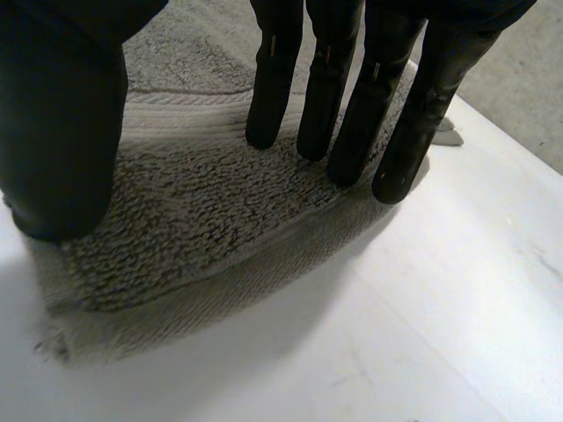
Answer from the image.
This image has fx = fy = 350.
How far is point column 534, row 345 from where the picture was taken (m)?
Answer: 0.162 m
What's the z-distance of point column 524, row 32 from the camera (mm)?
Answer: 497 mm
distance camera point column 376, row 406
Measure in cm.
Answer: 10.2 cm
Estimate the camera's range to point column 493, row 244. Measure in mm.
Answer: 217 mm
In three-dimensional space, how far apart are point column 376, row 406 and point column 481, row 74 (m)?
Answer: 0.593 m
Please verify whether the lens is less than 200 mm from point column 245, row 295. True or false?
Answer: True
